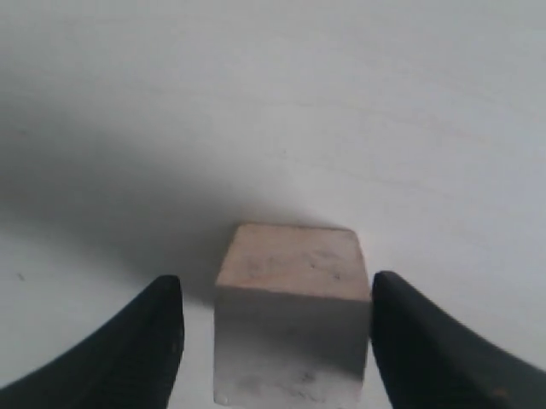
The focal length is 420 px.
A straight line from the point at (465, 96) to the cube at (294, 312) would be 8.1 cm long.
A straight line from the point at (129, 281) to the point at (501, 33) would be 14.7 cm long.
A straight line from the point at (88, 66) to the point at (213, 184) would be 5.4 cm long.
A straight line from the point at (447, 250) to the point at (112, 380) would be 11.3 cm long.
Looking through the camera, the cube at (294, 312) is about 10.5 cm away.
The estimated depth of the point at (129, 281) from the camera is 15.8 cm.
